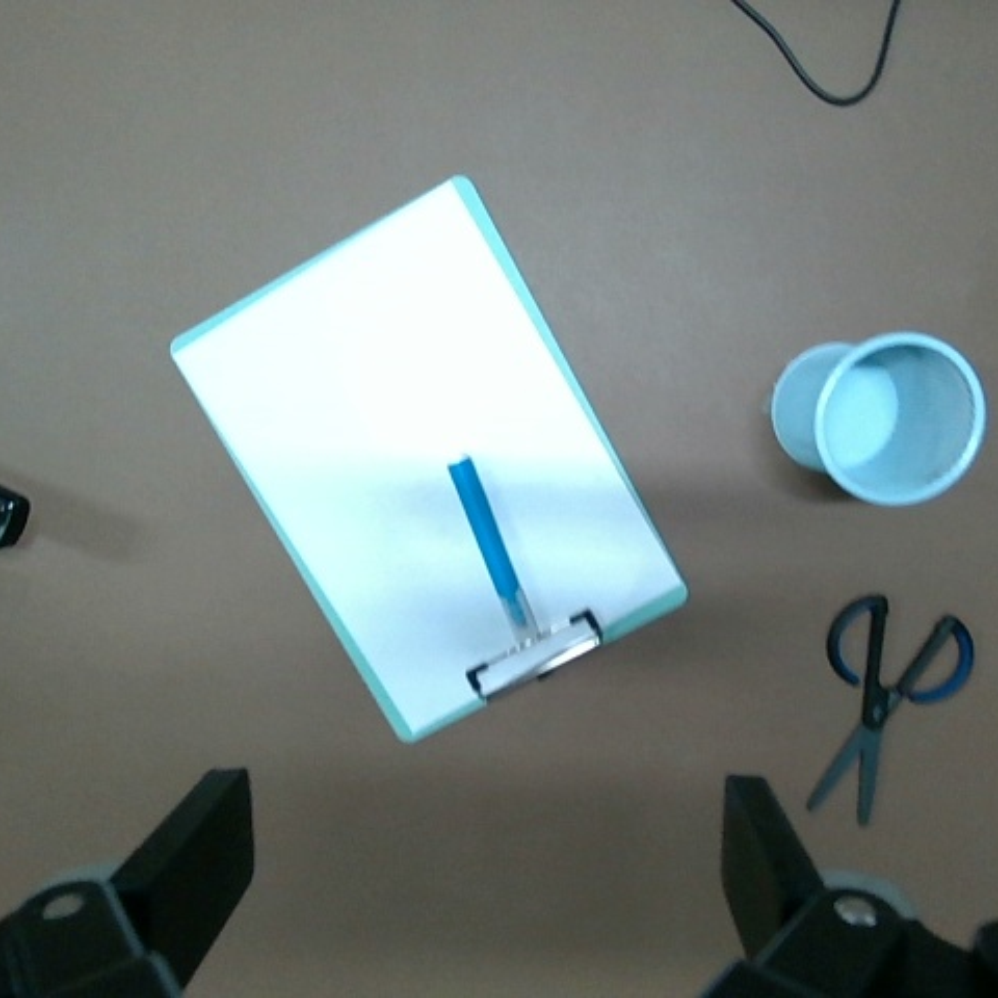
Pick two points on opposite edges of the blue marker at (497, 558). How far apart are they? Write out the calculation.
Real size ~ 12.9 cm
Opposite edges: (459, 462), (529, 640)
Size in pixels = sqrt((529 - 459)**2 + (640 - 462)**2) = 191 px
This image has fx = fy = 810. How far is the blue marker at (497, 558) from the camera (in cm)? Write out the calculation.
Depth = focal length * real size / size in pixels = 810 * 12.9 / 191 = 54.7 cm
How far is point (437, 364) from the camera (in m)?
0.516
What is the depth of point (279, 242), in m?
0.508
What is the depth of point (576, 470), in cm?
52.5
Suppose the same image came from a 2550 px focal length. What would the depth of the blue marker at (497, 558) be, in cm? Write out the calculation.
Depth = focal length * real size / size in pixels = 2550 * 12.9 / 191 = 172.2 cm
